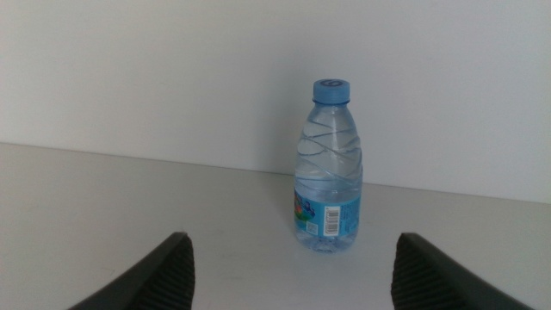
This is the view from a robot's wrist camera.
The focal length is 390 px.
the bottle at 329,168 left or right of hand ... right
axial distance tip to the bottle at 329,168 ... 22.7 cm
